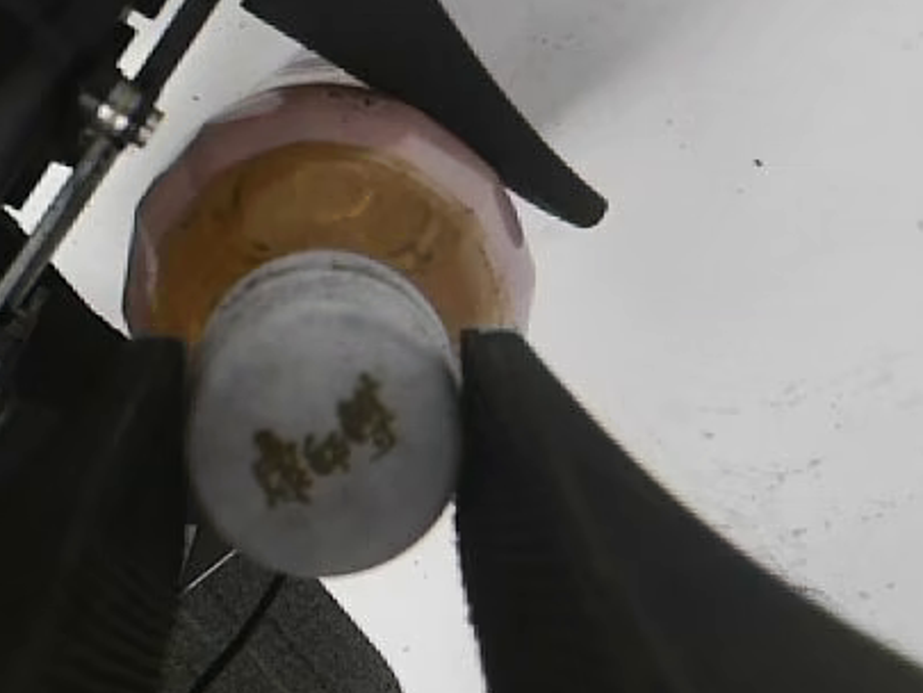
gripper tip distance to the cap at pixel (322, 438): 15 mm
